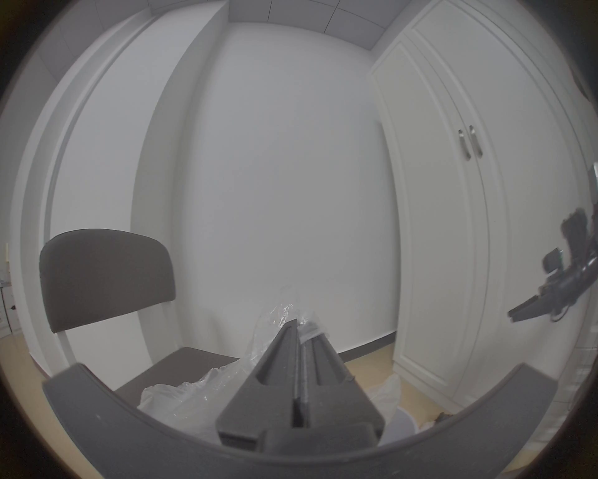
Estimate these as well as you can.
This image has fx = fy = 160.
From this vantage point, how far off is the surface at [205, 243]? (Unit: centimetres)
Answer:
65.9
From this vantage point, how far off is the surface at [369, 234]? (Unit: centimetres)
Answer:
88.7
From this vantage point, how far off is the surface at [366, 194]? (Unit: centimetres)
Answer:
89.5
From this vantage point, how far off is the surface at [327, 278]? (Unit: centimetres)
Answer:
80.8
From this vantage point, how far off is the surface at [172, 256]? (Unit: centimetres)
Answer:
61.0
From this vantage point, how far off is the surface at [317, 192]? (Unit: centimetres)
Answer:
81.2
